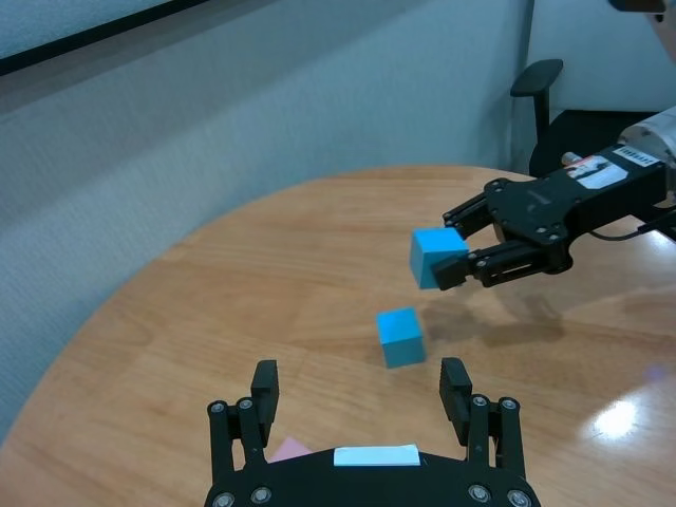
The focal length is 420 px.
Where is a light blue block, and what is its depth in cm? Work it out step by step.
Position in the image: (399, 333)
Endpoints: (395, 309), (406, 364)
Size in pixels = sqrt((406 - 395)**2 + (364 - 309)**2) = 56 px
Physical size ~ 4.2 cm
Distance = focal length * physical size / size in pixels = 420 * 4.2 / 56 = 31.5 cm
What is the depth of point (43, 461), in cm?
32.7
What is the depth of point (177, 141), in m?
0.51
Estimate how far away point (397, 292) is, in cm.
37.8
